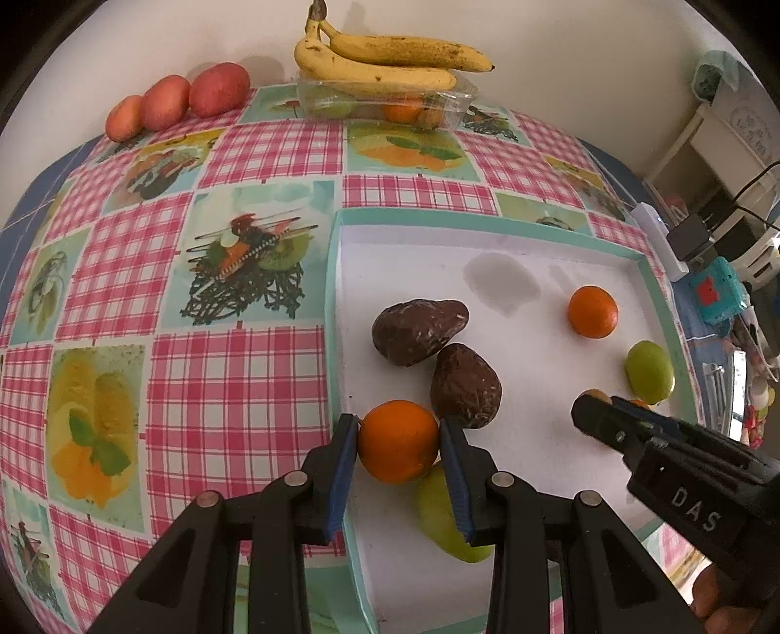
<question>If your eyes travel down the frame, which of the green fruit at pixel (434,509) or the dark brown fruit at pixel (410,331) is the final one they meet?</question>
<answer>the green fruit</answer>
<question>Using top-left origin pixel coordinates, which of the orange at pixel (399,432) or the dark brown fruit at pixel (410,331) has the maximum vertical coordinate?</question>
<answer>the orange</answer>
